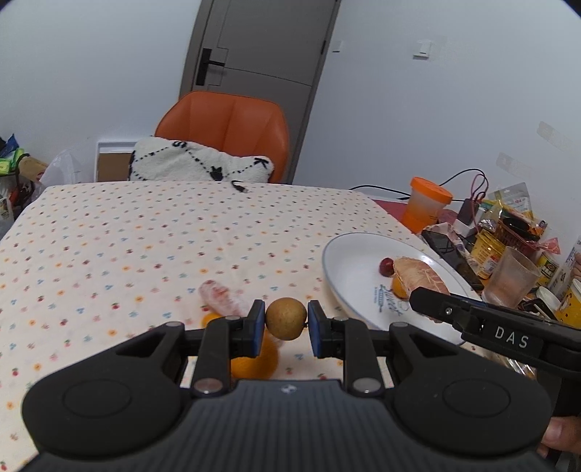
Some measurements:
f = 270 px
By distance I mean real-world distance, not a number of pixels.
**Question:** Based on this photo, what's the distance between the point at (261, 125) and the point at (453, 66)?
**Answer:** 82.2cm.

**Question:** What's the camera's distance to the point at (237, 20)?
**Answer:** 117.2cm.

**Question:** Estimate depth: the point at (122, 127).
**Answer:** 127.6cm.

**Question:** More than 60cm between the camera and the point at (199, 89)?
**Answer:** Yes.

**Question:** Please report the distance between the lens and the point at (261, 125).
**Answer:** 87.2cm.

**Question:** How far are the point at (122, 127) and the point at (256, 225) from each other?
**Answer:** 144.3cm.

